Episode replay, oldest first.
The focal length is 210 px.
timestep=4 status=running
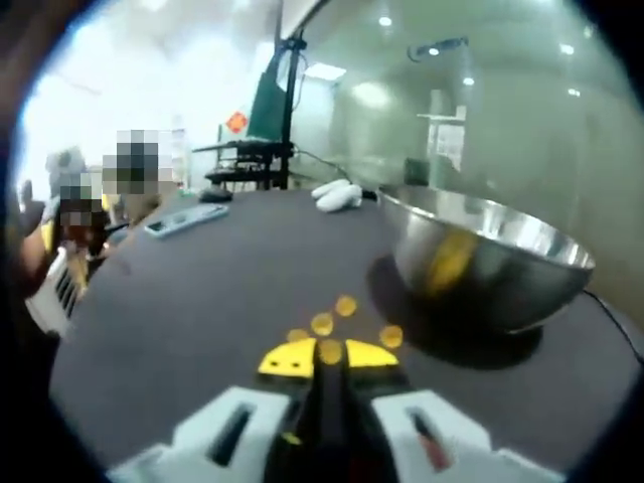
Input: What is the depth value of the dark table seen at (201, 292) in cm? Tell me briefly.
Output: Close to 15.5 centimeters.
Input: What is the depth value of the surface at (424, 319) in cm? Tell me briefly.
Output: Estimated at 14.9 centimeters.
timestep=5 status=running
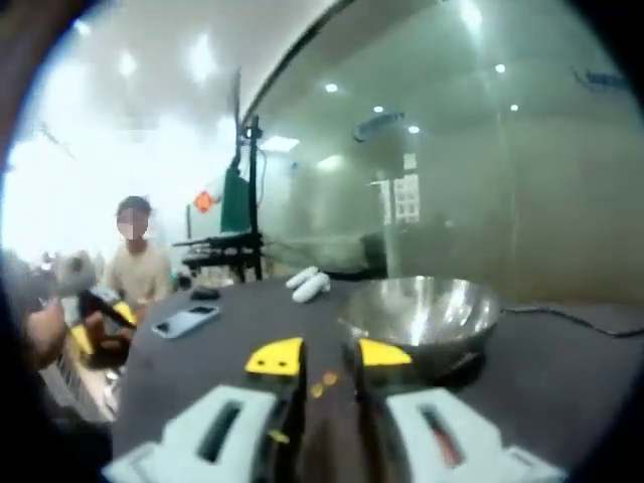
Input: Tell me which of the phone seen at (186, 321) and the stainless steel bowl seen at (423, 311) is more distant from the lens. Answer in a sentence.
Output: I think the phone.
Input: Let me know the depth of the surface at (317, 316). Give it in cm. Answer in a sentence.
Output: Its depth is about 41.2 centimeters.
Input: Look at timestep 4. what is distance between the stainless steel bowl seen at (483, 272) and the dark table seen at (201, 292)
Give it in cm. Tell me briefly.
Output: Looks like 19.8 centimeters.
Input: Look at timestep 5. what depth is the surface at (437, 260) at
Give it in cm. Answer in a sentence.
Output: I'd say 53.7 centimeters.
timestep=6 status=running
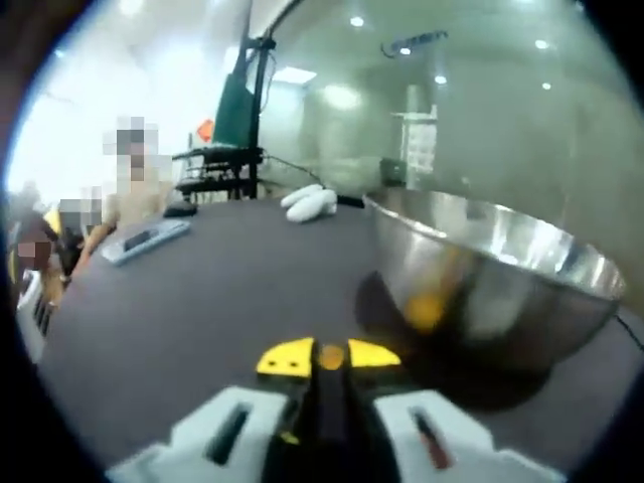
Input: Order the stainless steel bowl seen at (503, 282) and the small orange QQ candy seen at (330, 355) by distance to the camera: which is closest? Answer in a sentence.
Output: It's the stainless steel bowl.
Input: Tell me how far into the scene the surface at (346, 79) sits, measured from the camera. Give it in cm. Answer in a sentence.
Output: The camera is 61.2 centimeters from the surface at (346, 79).
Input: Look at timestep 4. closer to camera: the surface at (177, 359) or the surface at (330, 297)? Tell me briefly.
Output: Closer: the surface at (177, 359)
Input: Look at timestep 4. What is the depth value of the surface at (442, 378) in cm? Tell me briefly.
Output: Somewhere near 9.6 centimeters.
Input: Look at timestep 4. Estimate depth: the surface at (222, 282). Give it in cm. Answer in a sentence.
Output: The depth is 17.3 centimeters.
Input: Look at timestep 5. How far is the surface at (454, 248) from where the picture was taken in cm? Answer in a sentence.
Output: Its depth is about 48.7 centimeters.
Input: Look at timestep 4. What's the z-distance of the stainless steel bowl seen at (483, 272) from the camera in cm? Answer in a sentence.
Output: The depth is 7.5 centimeters.
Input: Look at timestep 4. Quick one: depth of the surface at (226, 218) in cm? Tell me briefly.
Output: Roughly 34.4 centimeters from the viewpoint.
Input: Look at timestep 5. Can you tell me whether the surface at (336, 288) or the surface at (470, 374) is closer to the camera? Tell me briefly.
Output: The surface at (470, 374), I think.
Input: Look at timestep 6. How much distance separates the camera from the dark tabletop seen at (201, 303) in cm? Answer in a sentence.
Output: Its depth is about 14.5 centimeters.
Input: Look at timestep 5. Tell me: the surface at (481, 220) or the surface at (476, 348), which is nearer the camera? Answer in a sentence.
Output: That's the surface at (476, 348).
